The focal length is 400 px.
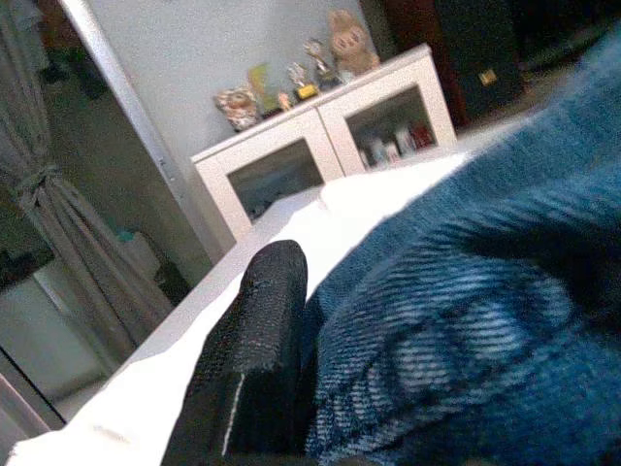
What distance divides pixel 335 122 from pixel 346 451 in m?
1.093

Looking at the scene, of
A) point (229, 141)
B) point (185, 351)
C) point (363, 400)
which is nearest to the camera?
point (363, 400)

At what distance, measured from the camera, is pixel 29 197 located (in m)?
1.163

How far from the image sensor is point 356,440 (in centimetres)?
6.2

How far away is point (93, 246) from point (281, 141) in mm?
686

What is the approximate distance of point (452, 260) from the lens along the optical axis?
0.062 metres

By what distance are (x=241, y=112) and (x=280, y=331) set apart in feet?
4.354

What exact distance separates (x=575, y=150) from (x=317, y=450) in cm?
6.9

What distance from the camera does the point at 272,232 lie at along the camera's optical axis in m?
0.787

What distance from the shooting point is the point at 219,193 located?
3.483 ft

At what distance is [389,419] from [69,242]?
4.519ft

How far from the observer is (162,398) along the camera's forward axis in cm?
36.2

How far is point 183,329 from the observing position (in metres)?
0.536

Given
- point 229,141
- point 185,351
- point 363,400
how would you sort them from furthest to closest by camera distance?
point 229,141, point 185,351, point 363,400

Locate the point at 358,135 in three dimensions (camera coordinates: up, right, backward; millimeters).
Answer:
(291, 134, -1166)

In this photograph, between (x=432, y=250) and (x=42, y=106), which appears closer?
(x=432, y=250)

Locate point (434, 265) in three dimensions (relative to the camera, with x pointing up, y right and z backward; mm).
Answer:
(-5, 19, -63)

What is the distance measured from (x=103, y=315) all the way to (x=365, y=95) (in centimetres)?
105.5

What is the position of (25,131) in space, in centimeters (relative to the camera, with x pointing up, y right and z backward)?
(29.8, -84.5, -113.7)

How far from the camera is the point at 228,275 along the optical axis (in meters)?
0.668

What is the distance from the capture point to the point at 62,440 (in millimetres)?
355

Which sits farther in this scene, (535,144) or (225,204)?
(225,204)
